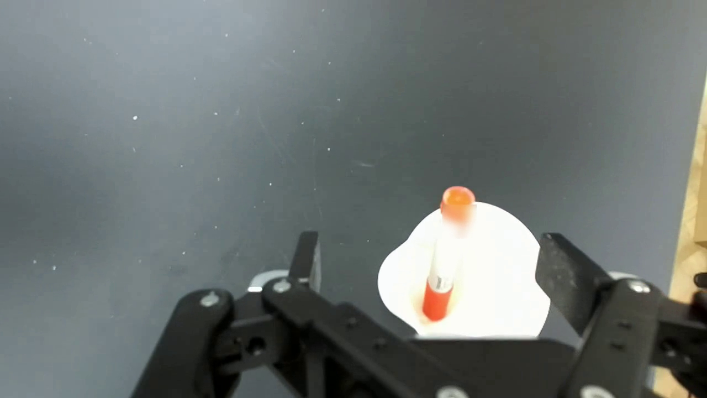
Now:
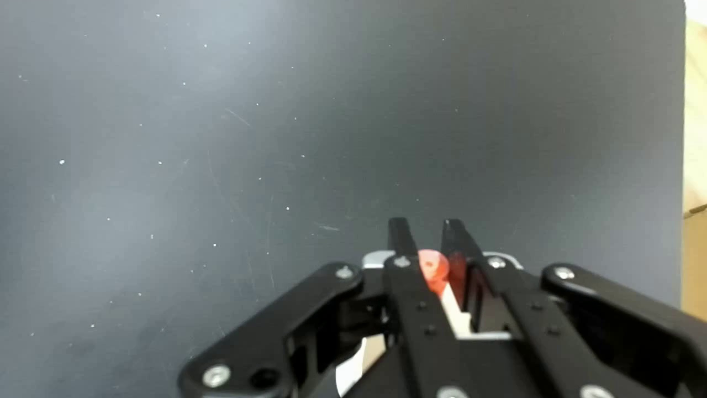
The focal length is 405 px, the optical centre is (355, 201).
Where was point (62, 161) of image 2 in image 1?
[135, 117]
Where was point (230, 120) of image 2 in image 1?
[270, 68]
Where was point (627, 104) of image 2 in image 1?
[654, 24]
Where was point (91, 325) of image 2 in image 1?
[183, 252]
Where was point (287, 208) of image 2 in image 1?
[328, 149]
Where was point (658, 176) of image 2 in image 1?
[677, 99]
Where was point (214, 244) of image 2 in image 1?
[270, 183]
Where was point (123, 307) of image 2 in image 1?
[204, 237]
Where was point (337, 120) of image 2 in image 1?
[368, 61]
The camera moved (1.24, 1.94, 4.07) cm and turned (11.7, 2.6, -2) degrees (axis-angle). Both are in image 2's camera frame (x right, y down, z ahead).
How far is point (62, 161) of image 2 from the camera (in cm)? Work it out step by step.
Same point in image 1: (135, 117)
Lens distortion: small
Corrected for the turn = (135, 117) rotated by (-11.7, -2.6, 2) degrees = (118, 192)
Parallax in x = 118 - 62 = 56 px
Pixels from centre = 118 - 355 = -237 px
Depth = (focal length · move right - pixels from centre · move ahead) / parallax = (405 · 1.24 - (-237) · 4.07) / 56 = (502.2 - (-964.59)) / 56 = 1466.79 / 56 = 26.2 cm
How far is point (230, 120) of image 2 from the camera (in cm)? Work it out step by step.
Same point in image 1: (270, 68)
Lens distortion: small
Corrected for the turn = (270, 68) rotated by (-11.7, -2.6, 2) degrees = (258, 151)
Parallax in y = 151 - 120 = 31 px
Pixels from centre = 151 - 201 = -50 px
Depth = (focal length · move down - pixels from centre · move ahead) / parallax = (405 · 1.94 - (-50) · 4.07) / 31 = (785.7 - (-203.5)) / 31 = 989.2 / 31 = 31.9 cm
